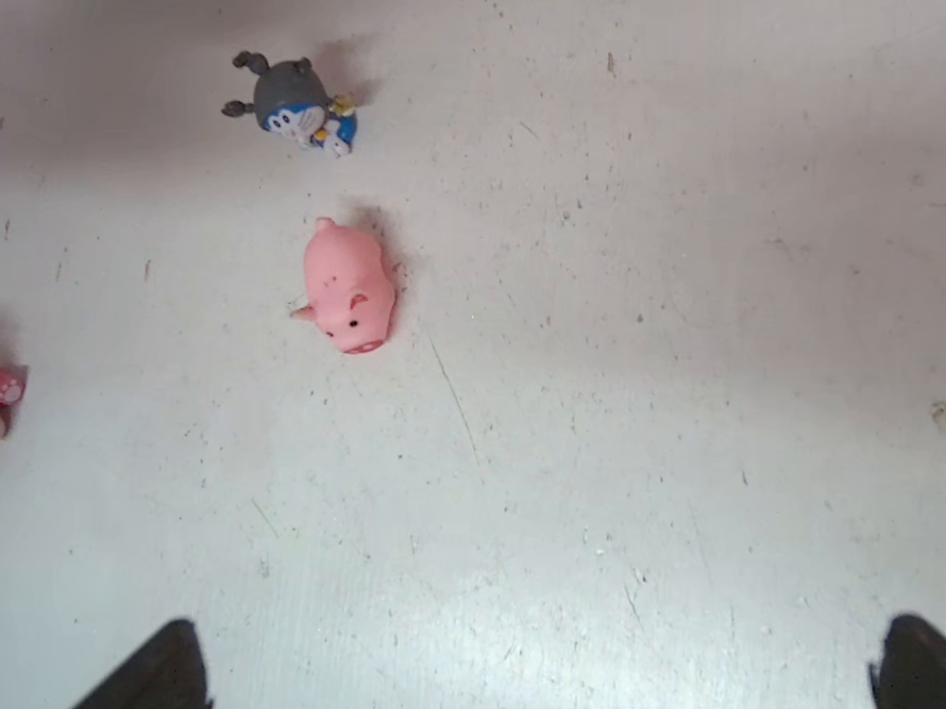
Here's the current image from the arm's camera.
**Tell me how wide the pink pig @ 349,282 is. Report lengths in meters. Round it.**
0.03

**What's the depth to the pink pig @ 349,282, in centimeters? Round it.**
27

